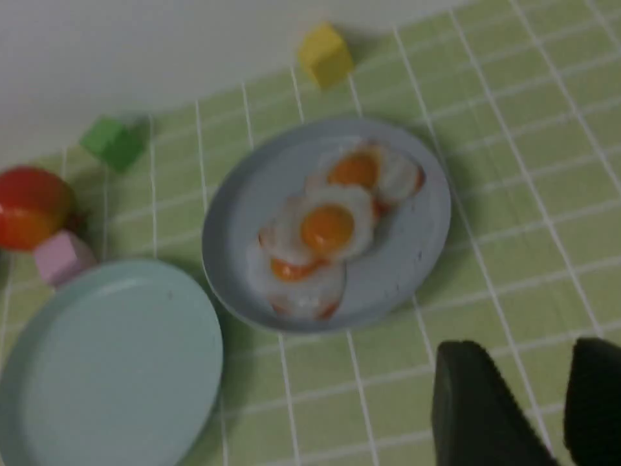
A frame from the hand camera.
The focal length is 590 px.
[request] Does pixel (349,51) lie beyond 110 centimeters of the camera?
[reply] no
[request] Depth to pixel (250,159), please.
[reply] In this image, the depth of pixel (250,159) is roughly 47.3 centimeters.
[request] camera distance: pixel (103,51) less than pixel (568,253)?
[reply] no
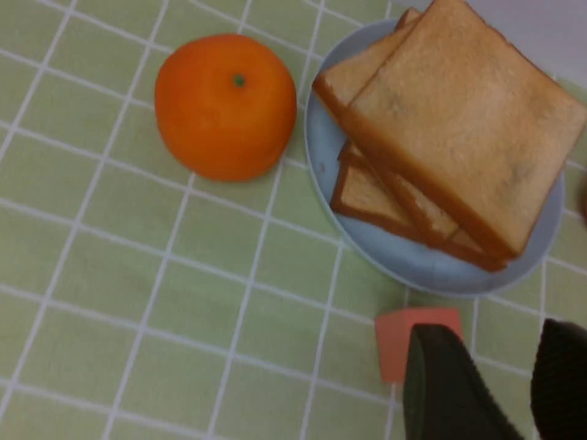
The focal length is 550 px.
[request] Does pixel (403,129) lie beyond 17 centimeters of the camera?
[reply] yes
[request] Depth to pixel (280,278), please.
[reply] In this image, the depth of pixel (280,278) is roughly 31.9 centimeters.
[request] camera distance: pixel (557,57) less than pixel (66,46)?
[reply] no
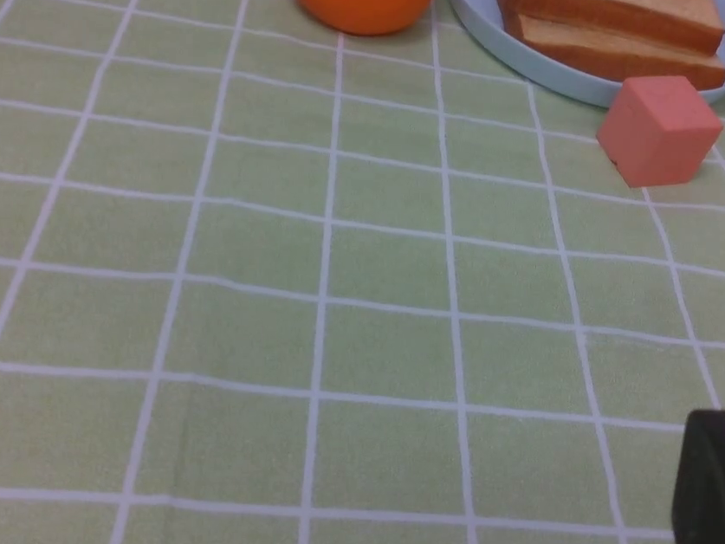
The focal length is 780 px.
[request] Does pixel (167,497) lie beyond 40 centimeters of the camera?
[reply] no
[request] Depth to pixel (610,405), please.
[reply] In this image, the depth of pixel (610,405) is roughly 26.9 centimeters.
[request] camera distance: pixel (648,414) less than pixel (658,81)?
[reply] yes
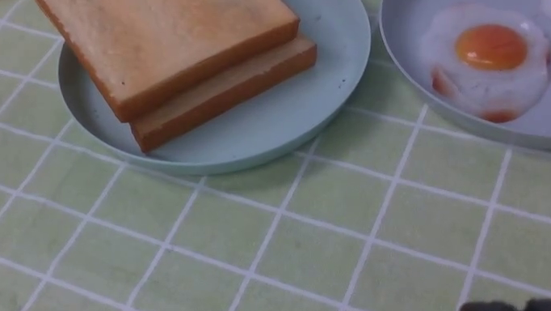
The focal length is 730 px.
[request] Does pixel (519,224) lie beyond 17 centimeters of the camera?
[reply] yes
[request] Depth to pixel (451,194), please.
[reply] In this image, the depth of pixel (451,194) is roughly 37.6 centimeters.
